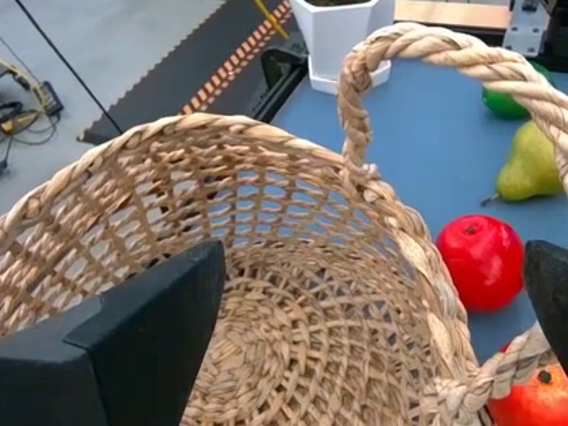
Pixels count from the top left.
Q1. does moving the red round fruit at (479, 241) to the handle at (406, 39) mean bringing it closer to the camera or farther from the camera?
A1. Closer

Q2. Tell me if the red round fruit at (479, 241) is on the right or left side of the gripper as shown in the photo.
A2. Right

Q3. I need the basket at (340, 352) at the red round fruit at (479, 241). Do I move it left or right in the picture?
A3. Right

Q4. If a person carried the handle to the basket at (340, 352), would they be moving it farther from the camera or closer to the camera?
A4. Farther

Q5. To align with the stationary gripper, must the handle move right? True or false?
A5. False

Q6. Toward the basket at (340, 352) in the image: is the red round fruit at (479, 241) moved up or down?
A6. Down

